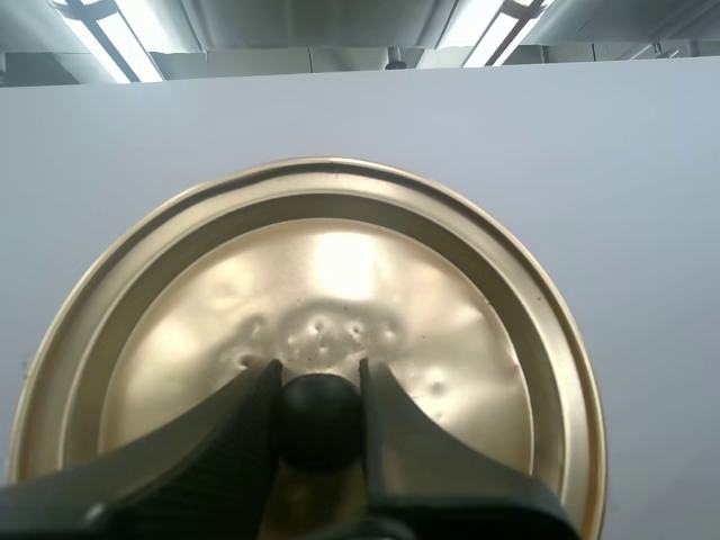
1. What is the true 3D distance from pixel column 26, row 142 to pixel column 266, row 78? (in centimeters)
Straight line: 20.6 centimetres.
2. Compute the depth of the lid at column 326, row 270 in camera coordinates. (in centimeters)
Approximately 15.3 centimetres.
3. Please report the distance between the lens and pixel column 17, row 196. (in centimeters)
Estimated at 35.8 centimetres.
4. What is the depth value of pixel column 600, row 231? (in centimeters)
Depth: 42.0 centimetres.
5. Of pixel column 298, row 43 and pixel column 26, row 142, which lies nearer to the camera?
Pixel column 26, row 142 is closer.
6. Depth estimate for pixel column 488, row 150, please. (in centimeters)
Its depth is about 40.8 centimetres.
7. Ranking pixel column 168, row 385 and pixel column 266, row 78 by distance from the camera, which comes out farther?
Pixel column 266, row 78 is the more distant one.
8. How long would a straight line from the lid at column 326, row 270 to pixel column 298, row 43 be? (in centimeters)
That's roughly 120.4 centimetres.
